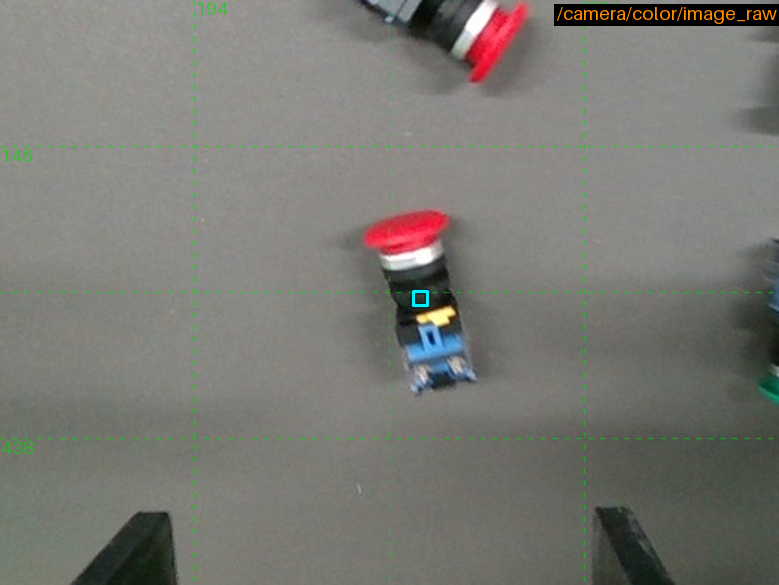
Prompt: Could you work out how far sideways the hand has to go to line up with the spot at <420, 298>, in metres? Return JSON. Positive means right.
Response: {"right_m": 0.005}

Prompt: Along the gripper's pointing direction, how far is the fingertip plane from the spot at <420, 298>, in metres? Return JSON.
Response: {"value_m": 0.156}

